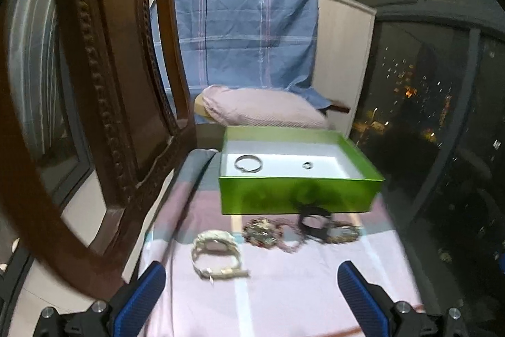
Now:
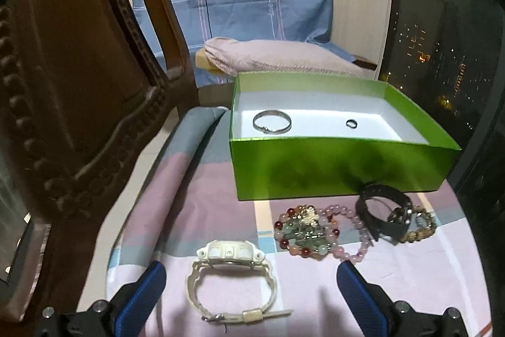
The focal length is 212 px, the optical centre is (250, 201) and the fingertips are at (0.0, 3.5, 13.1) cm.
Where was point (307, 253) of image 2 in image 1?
[261, 245]
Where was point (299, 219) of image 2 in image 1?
[257, 225]
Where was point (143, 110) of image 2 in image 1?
[166, 152]
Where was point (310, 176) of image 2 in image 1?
[269, 201]
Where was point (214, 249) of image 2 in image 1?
[207, 233]
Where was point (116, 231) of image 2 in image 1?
[148, 224]
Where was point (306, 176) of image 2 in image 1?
[265, 201]
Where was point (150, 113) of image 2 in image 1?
[169, 154]
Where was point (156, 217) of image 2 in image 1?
[173, 218]
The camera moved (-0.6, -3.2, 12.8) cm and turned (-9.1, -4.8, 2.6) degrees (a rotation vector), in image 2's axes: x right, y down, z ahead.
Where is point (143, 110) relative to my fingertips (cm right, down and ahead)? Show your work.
In image 1: (166, 152)
Lens distortion: too large to triangulate
Depth ≈ 17.2 cm
Right of the camera ≈ -10.3 cm
Down from the camera ≈ -8.8 cm
Offset = (right, down, depth) − fingertips = (-10.3, -8.8, 17.2) − (0.0, 3.5, 13.1) = (-10.3, -12.3, 4.1) cm
Is that point where the fingertips would close? no
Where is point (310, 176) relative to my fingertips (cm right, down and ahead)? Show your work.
In image 1: (269, 201)
Lens distortion: too large to triangulate
Depth ≈ 18.9 cm
Right of the camera ≈ 5.6 cm
Down from the camera ≈ -2.3 cm
Offset = (right, down, depth) − fingertips = (5.6, -2.3, 18.9) − (0.0, 3.5, 13.1) = (5.6, -5.8, 5.8) cm
Is that point where the fingertips would close? no
